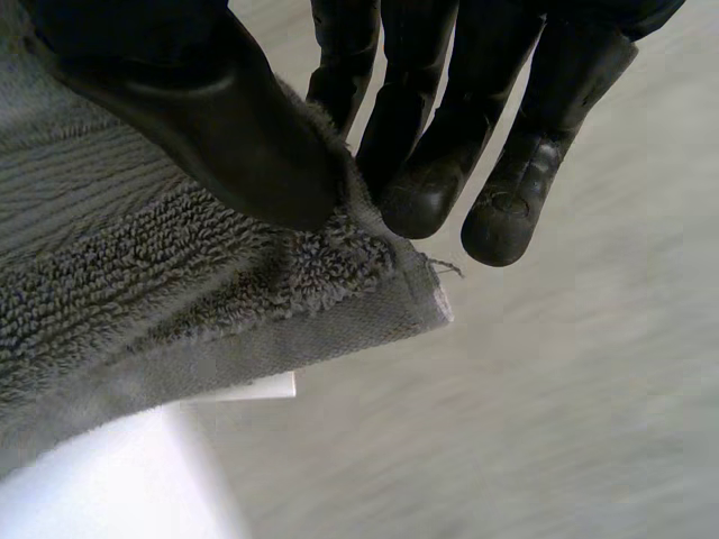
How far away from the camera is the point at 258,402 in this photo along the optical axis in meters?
0.581

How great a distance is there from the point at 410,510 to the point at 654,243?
0.451 meters

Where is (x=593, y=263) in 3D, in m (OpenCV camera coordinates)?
(0.287, -0.003, 0.531)

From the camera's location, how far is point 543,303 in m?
0.540

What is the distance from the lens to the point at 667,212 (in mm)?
517

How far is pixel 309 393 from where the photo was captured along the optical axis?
574 millimetres

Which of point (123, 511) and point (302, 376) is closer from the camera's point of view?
point (123, 511)

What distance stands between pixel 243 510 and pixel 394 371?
0.284 metres

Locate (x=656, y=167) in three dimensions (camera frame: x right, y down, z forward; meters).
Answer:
(0.354, -0.115, 0.515)

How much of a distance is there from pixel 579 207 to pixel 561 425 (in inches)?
10.65

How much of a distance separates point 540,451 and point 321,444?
0.915 ft

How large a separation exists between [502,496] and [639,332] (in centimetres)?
26.7

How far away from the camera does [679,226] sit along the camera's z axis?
51.7 cm

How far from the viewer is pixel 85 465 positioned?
438 mm

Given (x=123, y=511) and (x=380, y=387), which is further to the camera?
(x=380, y=387)

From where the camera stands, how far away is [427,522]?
575 millimetres

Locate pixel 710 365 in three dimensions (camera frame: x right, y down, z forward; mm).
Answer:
(426, 120, 526)

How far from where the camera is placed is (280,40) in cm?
54.3

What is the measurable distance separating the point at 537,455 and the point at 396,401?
0.624 feet

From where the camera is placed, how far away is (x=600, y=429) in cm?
54.5
